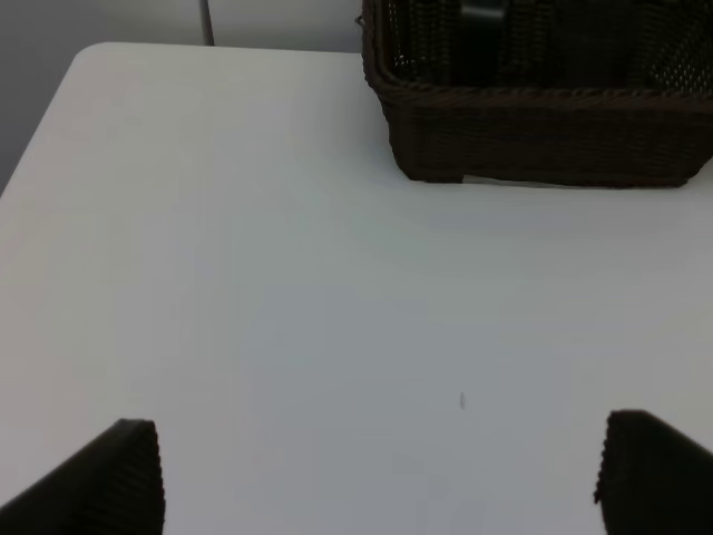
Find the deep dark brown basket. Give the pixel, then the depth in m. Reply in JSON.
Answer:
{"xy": [536, 134], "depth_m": 0.485}

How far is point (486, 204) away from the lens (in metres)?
0.527

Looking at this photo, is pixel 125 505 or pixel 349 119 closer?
pixel 125 505

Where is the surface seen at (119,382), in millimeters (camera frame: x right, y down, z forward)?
(-149, 68, 419)

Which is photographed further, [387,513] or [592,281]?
[592,281]

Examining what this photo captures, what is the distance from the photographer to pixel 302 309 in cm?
45.8

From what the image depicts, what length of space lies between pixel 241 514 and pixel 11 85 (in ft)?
1.847

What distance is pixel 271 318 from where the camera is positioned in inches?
17.83

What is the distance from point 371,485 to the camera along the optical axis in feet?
1.257

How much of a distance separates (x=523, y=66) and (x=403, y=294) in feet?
0.897

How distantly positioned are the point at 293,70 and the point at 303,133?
3.50 inches

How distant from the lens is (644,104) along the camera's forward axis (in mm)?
452

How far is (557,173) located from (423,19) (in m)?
0.196

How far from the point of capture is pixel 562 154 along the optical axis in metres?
0.503

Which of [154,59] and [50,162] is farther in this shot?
[154,59]

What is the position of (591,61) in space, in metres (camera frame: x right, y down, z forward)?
(0.204, -0.187, 0.607)

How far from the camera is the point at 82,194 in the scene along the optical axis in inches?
20.46

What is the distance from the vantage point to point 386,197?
1.734 ft
